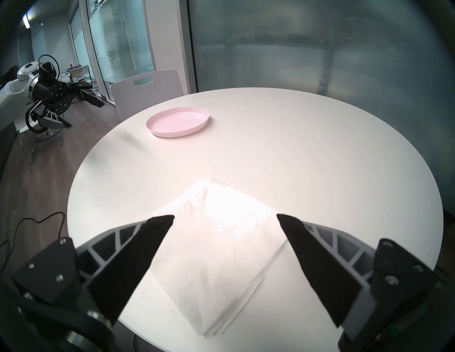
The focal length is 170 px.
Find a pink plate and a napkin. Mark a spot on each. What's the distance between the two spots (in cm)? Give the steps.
Pink plate: at (185, 120), depth ≈ 52.6 cm
Napkin: at (215, 254), depth ≈ 20.9 cm
Difference in the image plane ≈ 28.5 cm
Depth difference = 52.6 - 20.9 = 31.7 cm
Distance = √(difference in the image plane² + depth difference²) = √(28.5² + 31.7²) = 42.6 cm
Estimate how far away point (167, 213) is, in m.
0.261
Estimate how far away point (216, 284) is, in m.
0.182
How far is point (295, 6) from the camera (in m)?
0.627
